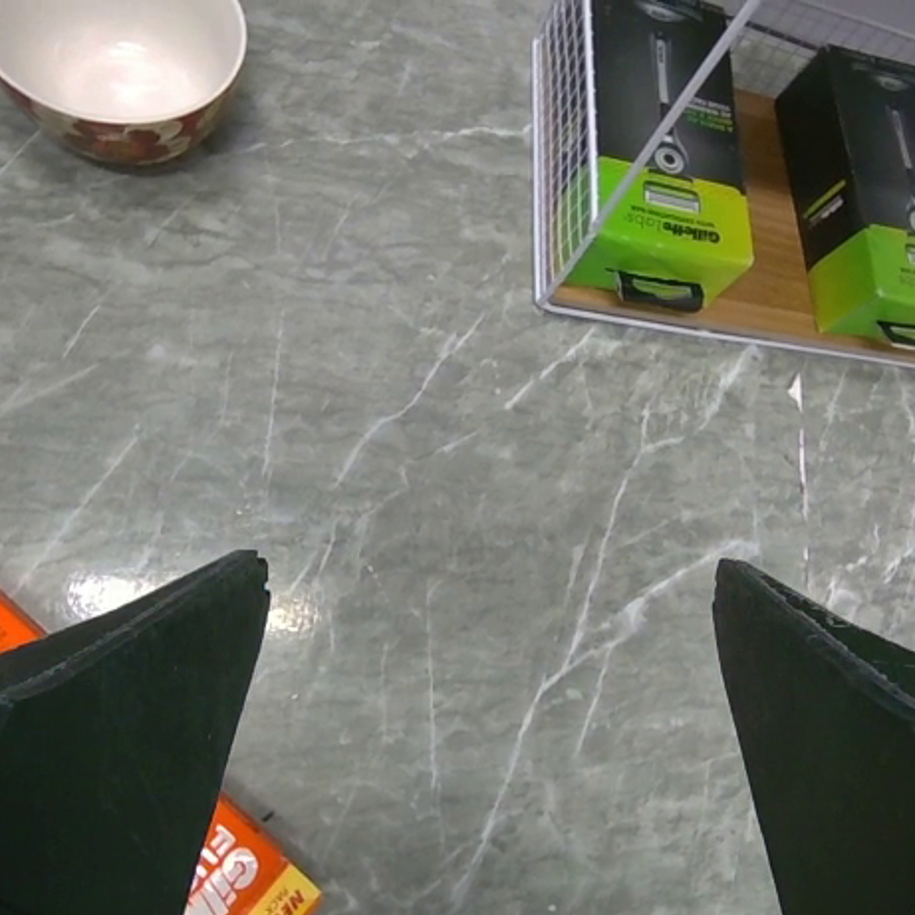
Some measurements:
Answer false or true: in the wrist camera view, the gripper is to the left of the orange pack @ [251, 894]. false
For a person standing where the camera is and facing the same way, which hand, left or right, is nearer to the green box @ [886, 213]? right
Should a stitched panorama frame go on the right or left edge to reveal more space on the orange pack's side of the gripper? left
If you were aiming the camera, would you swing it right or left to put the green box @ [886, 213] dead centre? right
